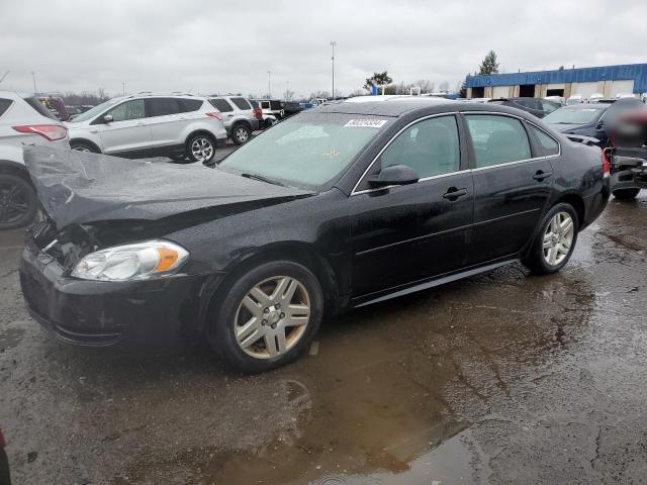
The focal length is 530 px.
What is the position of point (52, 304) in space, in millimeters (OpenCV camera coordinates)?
(-1453, 333, 2811)

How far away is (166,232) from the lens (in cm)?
283

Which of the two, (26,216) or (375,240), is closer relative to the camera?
(375,240)

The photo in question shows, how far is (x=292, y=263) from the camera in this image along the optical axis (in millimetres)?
3156

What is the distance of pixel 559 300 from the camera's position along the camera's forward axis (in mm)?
4461

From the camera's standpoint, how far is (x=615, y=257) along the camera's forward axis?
5715mm

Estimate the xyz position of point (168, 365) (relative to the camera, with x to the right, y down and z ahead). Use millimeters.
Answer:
(-970, 768, 3283)

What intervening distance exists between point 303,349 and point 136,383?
1025 mm

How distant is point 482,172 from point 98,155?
10.0 ft

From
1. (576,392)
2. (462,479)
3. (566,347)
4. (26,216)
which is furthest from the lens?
(26,216)

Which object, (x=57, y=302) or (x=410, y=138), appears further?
(x=410, y=138)

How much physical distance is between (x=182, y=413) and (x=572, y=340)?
2707 millimetres

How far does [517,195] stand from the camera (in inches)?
170

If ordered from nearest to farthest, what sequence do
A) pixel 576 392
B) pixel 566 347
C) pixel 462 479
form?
pixel 462 479, pixel 576 392, pixel 566 347

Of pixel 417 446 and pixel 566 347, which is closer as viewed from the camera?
pixel 417 446

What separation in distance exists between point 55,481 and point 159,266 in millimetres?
1082

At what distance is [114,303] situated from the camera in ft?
8.84

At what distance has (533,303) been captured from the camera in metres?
4.38

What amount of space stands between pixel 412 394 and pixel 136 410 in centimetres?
154

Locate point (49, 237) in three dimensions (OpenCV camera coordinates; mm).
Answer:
(-1635, -27, 3127)

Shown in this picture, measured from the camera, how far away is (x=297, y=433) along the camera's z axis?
2.67 meters

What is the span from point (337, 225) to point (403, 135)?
3.02ft

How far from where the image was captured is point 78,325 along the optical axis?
274 centimetres
